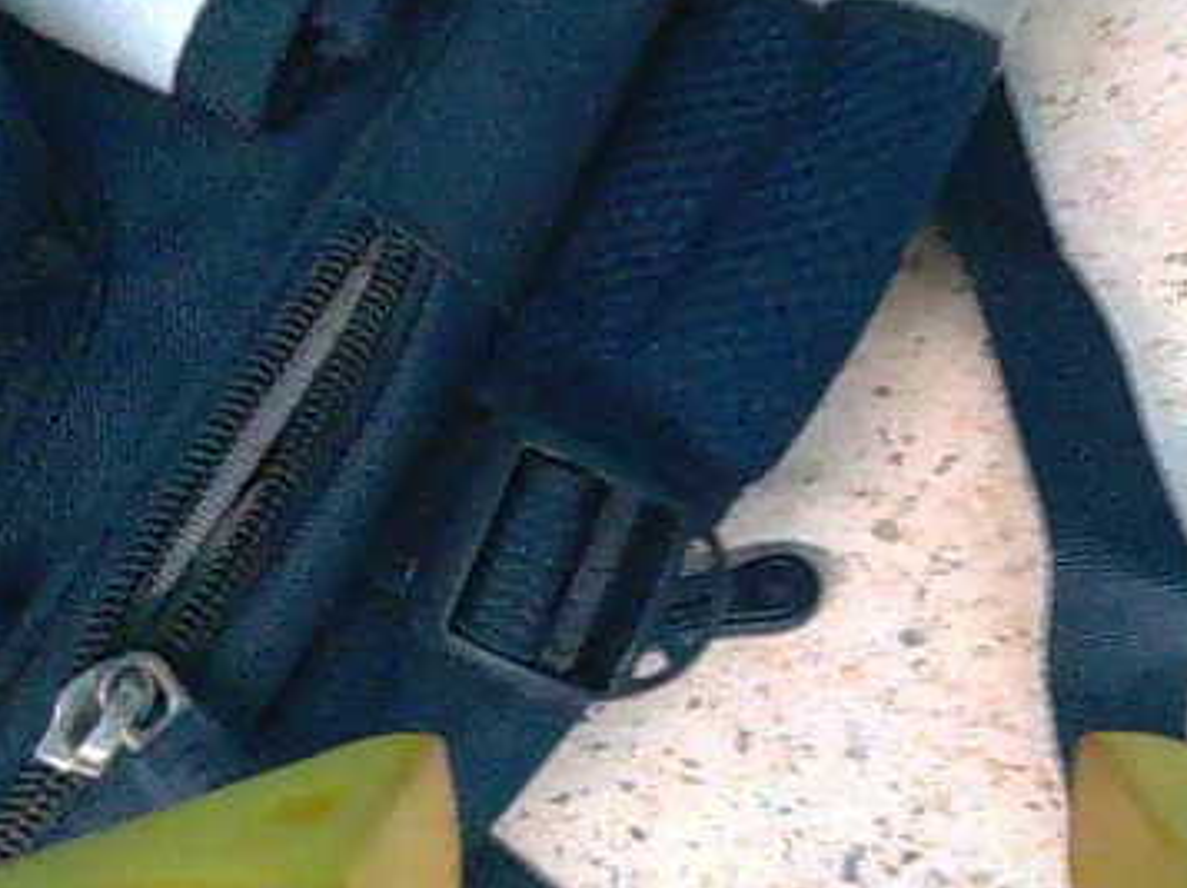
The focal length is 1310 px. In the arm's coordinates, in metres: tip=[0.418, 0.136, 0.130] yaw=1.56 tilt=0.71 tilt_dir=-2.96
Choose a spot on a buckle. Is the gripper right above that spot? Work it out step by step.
Buckle: at (556, 567)
Where the gripper would land: (878, 707)
Error right in the picture ≈ -0.036 m
Error up in the picture ≈ 0.020 m
Picture right, in the arm's axes = (cos(yaw), sin(yaw)) = (cos(1.56), sin(1.56)) = (0.011, 1.000)
Picture up, in the arm's axes = (-sin(yaw), cos(yaw)) = (-1.000, 0.011)
Move = error right * picture right + error up * picture up = -0.036 * (0.011, 1.000) + 0.020 * (-1.000, 0.011) = (-0.020, -0.036) m
New position = tip + move = (0.418, 0.136) + (-0.020, -0.036) = (0.398, 0.100) m
Length of the move = sqrt((-0.020)^2 + (-0.036)^2) = 0.041 m
Lined up (within 0.02 m)? 0.041 >= 0.02, so no
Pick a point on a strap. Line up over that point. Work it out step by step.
Strap: at (1088, 410)
Where the gripper would land: (878, 707)
Error right in the picture ≈ 0.036 m
Error up in the picture ≈ 0.045 m
Picture right, in the arm's axes = (cos(yaw), sin(yaw)) = (cos(1.56), sin(1.56)) = (0.011, 1.000)
Picture up, in the arm's axes = (-sin(yaw), cos(yaw)) = (-1.000, 0.011)
Move = error right * picture right + error up * picture up = 0.036 * (0.011, 1.000) + 0.045 * (-1.000, 0.011) = (-0.045, 0.036) m
New position = tip + move = (0.418, 0.136) + (-0.045, 0.036) = (0.373, 0.172) m
Length of the move = sqrt((-0.045)^2 + 0.036^2) = 0.058 m
Lined up before the move (within 0.02 m)? 0.058 >= 0.02, so no
